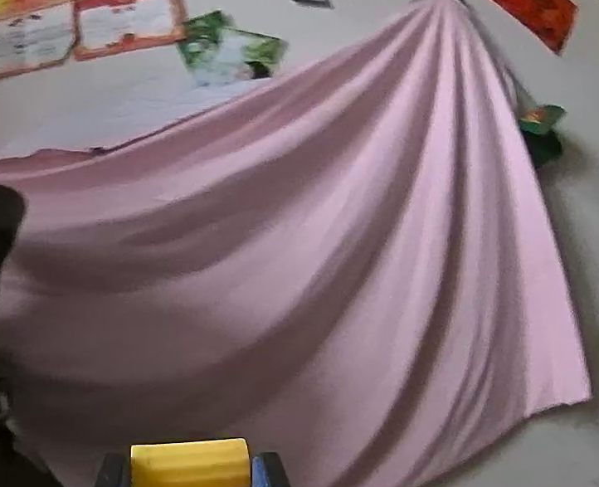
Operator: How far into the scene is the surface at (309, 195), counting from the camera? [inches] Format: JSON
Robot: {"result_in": 45}
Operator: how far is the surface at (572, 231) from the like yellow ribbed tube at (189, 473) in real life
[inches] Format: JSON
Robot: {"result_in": 58}
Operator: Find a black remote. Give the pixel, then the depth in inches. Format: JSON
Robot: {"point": null, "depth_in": null}
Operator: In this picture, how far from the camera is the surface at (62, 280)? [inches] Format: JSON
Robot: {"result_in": 39}
